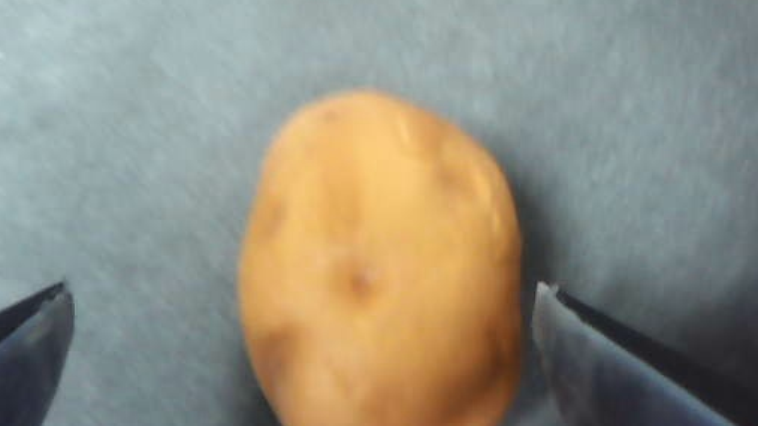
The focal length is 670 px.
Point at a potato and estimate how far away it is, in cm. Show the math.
Pixel: (380, 265)
Edge pixels: (239, 286), (518, 286)
Size in the image = 518 - 239 = 279 px
Actual size ~ 5.7 cm
Depth = focal length * actual size / size in the image = 670 * 5.7 / 279 = 13.7 cm
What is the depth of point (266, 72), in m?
0.21
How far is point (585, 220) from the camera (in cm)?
17.3
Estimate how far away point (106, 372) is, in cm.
17.2
